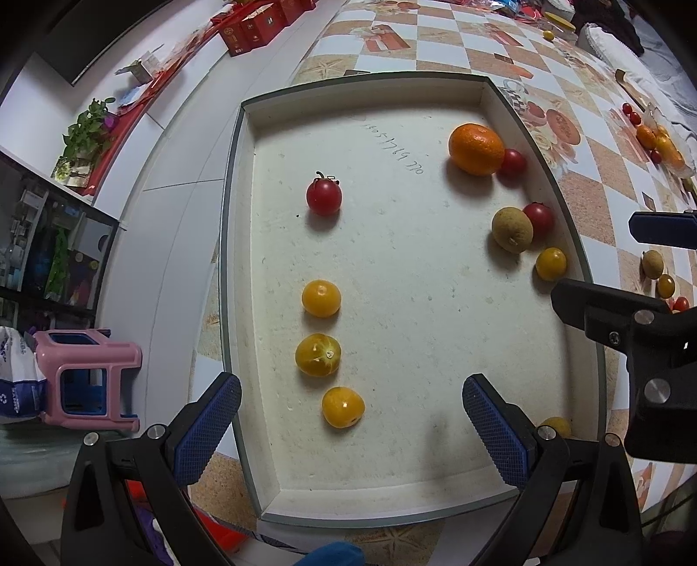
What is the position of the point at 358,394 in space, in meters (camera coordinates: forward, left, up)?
(0.144, -0.004, -0.054)

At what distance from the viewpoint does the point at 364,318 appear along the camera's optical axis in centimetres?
15.1

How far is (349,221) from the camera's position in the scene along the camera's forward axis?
0.536ft

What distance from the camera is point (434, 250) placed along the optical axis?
15.4cm

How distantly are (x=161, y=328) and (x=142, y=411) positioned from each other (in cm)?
36.9

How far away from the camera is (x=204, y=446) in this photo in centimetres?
7.1

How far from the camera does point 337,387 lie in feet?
0.450

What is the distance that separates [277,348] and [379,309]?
6.5cm

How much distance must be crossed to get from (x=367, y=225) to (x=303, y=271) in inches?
1.89

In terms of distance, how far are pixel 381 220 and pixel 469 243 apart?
57mm

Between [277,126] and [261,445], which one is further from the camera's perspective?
[277,126]

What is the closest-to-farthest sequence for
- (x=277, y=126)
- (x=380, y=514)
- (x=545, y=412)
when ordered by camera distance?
(x=380, y=514)
(x=545, y=412)
(x=277, y=126)

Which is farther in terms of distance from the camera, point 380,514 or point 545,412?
point 545,412

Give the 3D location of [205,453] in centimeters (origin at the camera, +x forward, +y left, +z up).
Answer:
(7.1, 5.0, -5.3)

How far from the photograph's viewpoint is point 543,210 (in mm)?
134

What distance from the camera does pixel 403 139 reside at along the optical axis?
6.79 inches

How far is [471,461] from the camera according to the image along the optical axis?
0.129 meters

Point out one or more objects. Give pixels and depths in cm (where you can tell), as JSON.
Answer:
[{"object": "pink stool", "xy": [87, 379]}, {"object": "yellow tomato", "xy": [342, 407], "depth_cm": 12.8}, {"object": "shallow white tray", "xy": [237, 261], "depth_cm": 15.1}]
